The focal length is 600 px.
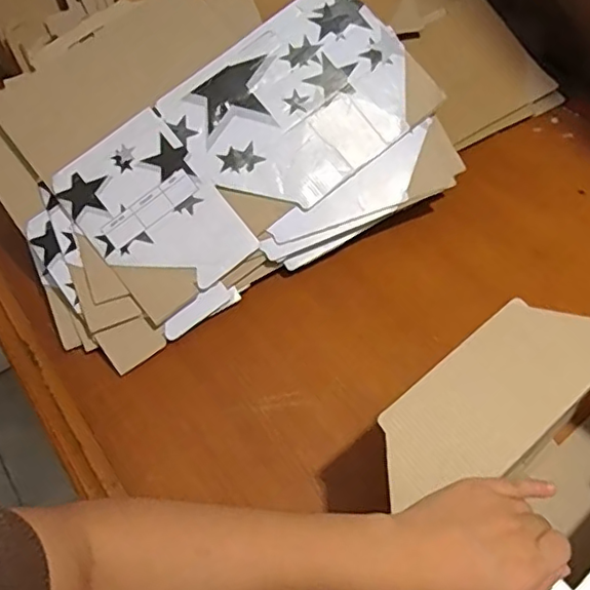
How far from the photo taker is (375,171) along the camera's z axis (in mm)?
670

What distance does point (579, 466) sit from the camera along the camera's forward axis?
21.62 inches

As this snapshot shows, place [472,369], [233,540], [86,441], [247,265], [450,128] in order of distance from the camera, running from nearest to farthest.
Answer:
[233,540] → [472,369] → [86,441] → [247,265] → [450,128]

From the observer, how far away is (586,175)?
2.431 ft

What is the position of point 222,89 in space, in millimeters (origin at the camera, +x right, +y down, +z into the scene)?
(-82, -230, 656)

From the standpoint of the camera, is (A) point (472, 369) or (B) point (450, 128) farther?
(B) point (450, 128)

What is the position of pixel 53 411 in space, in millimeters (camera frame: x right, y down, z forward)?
(-248, 119, 624)

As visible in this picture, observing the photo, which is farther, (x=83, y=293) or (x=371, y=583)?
(x=83, y=293)

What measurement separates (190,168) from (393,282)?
0.845 feet

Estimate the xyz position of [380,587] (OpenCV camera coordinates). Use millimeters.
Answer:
(49, 168, 361)

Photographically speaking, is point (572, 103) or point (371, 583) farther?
point (572, 103)

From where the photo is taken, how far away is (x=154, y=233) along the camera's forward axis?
25.19 inches

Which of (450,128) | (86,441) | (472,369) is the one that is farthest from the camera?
(450,128)

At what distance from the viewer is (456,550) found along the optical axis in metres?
0.371

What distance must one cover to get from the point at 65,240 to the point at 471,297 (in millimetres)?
445

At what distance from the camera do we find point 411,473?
0.431 meters

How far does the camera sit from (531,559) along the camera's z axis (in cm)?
38.0

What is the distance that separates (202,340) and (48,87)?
0.358 metres

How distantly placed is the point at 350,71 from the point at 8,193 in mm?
423

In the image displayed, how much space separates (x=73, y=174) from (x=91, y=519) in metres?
0.416

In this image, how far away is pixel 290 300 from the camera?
0.667 meters

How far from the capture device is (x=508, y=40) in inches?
33.79

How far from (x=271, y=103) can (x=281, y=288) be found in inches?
8.25
